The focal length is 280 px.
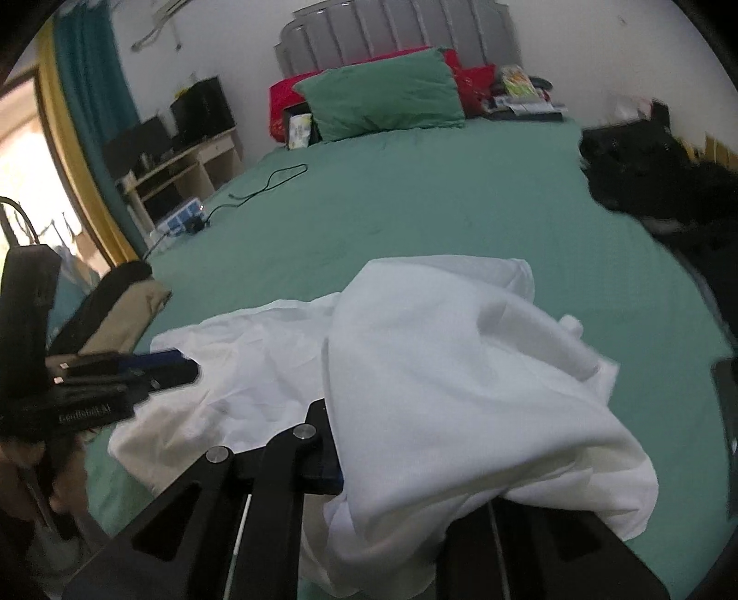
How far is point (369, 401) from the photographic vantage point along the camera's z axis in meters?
0.071

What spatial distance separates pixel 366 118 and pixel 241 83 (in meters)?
1.256

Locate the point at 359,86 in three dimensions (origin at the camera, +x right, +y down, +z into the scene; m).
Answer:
(-0.033, -0.882, 0.890)

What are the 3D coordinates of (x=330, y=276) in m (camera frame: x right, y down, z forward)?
(-0.046, -0.036, 0.342)

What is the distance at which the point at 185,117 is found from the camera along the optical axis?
135.3 cm

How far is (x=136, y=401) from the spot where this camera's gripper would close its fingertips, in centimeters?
16.1

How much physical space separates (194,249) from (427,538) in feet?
2.280

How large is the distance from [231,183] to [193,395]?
1047 millimetres

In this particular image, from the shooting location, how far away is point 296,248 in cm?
42.0

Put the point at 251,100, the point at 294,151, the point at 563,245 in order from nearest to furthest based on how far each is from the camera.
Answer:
the point at 563,245
the point at 294,151
the point at 251,100

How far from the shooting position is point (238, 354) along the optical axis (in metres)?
0.266

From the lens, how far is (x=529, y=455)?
50 millimetres

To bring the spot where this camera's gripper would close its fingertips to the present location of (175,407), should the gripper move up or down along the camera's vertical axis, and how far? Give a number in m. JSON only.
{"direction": "down", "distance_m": 0.066}

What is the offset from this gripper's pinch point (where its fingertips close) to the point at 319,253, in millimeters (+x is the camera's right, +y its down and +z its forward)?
(-68, -110, 260)

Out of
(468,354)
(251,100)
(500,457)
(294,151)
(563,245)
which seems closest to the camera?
(500,457)

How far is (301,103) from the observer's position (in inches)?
43.17

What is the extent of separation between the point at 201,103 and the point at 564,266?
208.7cm

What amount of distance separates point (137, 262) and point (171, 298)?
106 mm

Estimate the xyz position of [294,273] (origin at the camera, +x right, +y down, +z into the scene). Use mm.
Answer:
(-98, -43, 369)

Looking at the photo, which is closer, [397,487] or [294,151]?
[397,487]

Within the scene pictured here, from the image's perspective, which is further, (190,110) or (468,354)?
(190,110)

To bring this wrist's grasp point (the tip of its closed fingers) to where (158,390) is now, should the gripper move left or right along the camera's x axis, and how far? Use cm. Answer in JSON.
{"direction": "left", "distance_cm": 14.6}

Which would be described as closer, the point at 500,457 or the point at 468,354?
the point at 500,457

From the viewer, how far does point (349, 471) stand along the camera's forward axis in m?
0.064

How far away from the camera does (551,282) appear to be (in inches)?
9.69

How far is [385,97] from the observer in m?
0.883

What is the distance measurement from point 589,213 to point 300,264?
438 millimetres
